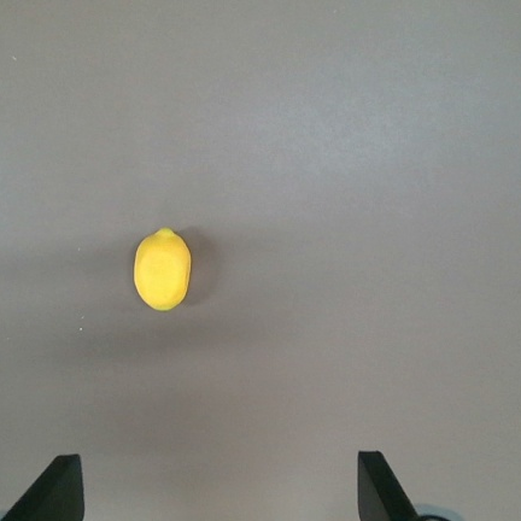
What's the distance from my viewpoint to the yellow lemon? [metres] Roughly is fine.
Approximately 0.50 m
How wide should I open the fingers to get around the yellow lemon? [metres] Roughly is fine.
Approximately 0.06 m
Measure longest side of the yellow lemon. [metres] Roughly is fine.
Approximately 0.09 m
